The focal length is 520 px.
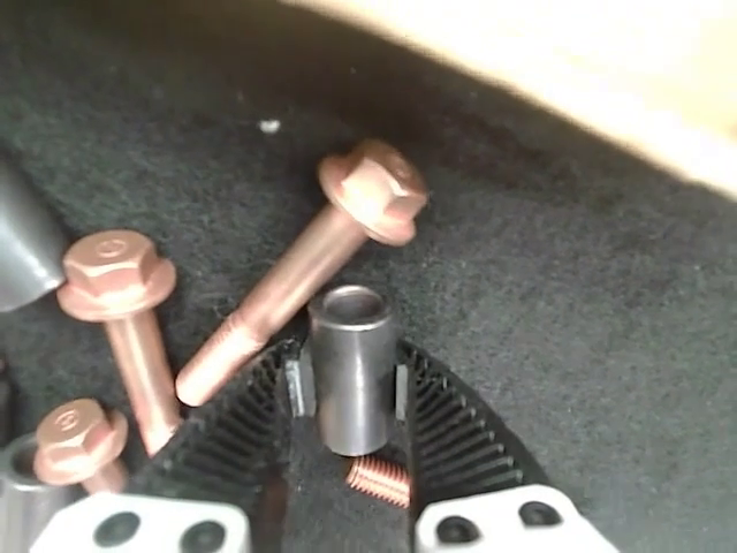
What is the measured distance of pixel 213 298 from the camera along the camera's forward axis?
13.1 cm

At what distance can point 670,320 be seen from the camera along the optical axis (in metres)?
0.129

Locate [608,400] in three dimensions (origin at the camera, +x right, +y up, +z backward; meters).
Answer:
(0.066, -0.036, -0.142)

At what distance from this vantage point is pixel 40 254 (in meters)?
0.116

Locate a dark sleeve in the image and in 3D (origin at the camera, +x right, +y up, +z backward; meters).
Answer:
(351, 371), at (-0.002, -0.022, -0.114)

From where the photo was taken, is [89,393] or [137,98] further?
[89,393]

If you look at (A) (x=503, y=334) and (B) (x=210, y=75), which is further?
(A) (x=503, y=334)

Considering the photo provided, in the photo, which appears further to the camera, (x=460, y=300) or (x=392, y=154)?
(x=460, y=300)

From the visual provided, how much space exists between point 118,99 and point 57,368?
0.077 m

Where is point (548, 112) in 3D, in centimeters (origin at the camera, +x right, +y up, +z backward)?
(3.8, 3.2, -10.7)

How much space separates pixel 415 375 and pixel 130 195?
0.075 metres

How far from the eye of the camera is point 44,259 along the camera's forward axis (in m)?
0.117

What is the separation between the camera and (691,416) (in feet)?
0.473

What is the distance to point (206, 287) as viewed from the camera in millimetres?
129

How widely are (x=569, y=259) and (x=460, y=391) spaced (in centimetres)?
4.2

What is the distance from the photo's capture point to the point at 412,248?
12.2 centimetres

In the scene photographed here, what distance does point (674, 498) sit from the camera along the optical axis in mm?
160

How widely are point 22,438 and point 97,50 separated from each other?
0.104m
